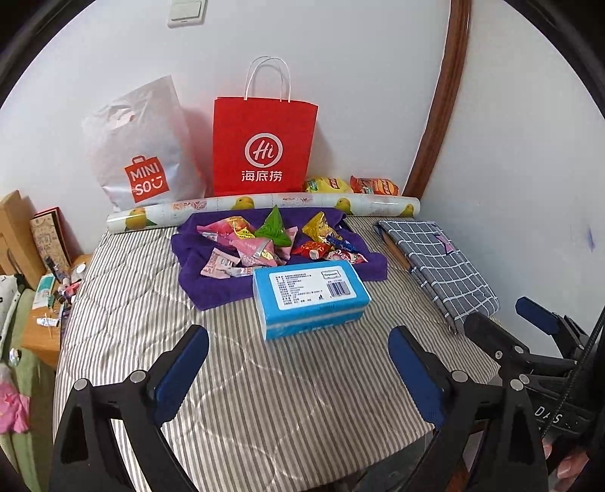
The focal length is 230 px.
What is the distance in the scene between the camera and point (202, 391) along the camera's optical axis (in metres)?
0.24

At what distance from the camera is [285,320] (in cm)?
29.0

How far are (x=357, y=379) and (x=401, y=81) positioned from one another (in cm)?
78.2

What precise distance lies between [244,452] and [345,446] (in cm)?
11.8

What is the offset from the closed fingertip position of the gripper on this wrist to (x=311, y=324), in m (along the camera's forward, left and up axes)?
(0.187, -0.019, -0.050)

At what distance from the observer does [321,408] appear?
0.25 meters

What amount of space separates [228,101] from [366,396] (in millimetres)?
564

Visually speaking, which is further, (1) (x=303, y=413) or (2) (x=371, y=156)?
(2) (x=371, y=156)

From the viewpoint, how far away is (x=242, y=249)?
0.36 metres

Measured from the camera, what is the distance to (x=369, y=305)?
38.7cm

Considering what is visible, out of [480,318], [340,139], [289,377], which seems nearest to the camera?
[480,318]

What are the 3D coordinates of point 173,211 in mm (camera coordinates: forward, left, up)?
(437, 265, 110)

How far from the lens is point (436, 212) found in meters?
0.72

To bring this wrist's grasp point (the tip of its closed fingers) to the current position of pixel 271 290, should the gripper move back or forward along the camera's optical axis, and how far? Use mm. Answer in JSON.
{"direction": "forward", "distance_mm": 176}

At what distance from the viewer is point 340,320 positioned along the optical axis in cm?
34.1

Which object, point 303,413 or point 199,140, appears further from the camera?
point 199,140

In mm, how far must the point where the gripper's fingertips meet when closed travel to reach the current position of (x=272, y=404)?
181

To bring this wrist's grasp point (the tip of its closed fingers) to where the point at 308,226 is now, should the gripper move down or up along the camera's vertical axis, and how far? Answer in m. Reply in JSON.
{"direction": "up", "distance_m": 0.115}

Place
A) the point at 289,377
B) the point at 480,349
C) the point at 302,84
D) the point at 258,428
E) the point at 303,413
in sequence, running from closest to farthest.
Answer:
1. the point at 258,428
2. the point at 303,413
3. the point at 289,377
4. the point at 480,349
5. the point at 302,84

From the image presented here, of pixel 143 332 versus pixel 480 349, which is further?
pixel 480 349

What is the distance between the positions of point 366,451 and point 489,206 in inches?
27.48

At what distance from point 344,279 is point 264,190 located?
32.2 centimetres

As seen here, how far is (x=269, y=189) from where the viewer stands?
0.54 metres

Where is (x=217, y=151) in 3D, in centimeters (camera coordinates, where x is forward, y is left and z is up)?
(44.1, 17.4, 24.3)

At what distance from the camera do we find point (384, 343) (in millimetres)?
332

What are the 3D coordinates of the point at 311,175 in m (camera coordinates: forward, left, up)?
(0.674, -0.041, 0.269)

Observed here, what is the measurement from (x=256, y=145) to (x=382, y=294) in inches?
15.95
